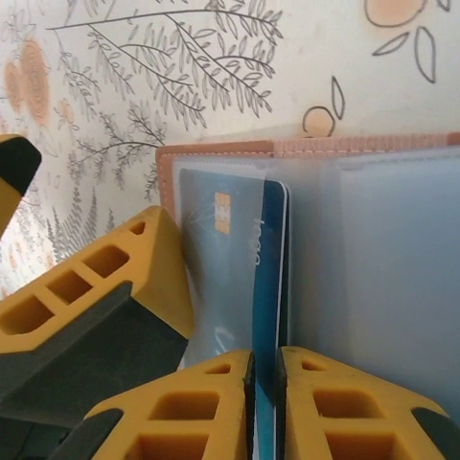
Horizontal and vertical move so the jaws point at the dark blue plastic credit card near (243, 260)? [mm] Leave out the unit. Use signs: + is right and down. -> -6, -14
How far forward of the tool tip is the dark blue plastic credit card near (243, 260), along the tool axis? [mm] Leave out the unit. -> 27
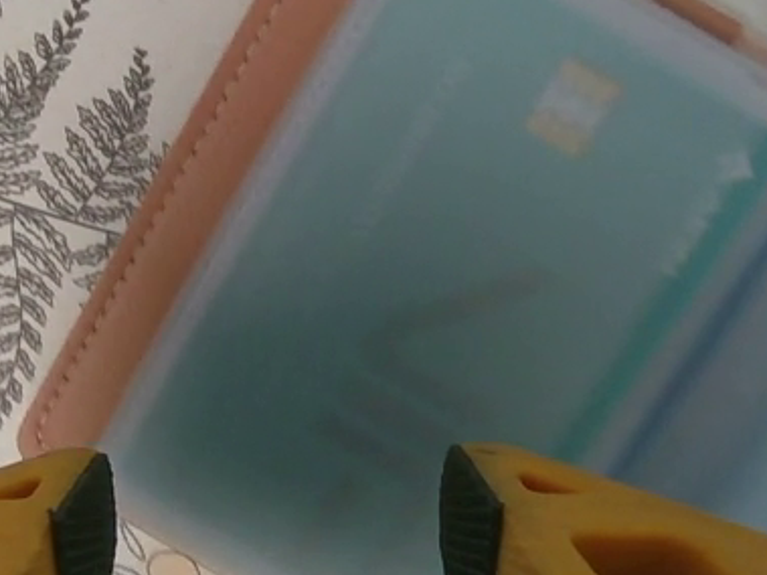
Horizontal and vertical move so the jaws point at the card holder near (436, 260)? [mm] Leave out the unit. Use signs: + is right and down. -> 21, -18
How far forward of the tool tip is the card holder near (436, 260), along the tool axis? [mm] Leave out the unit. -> 22
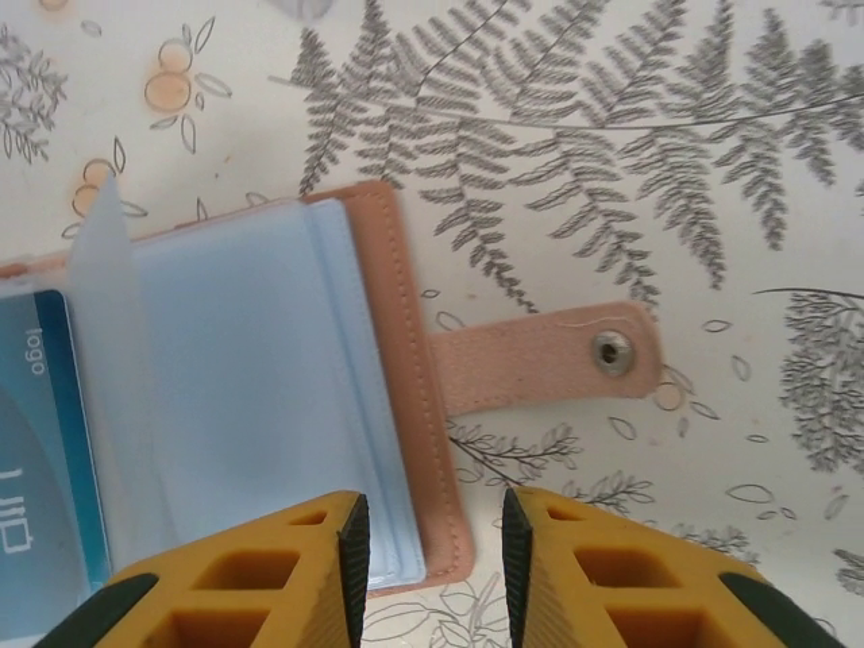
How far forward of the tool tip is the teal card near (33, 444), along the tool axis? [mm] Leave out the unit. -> 40
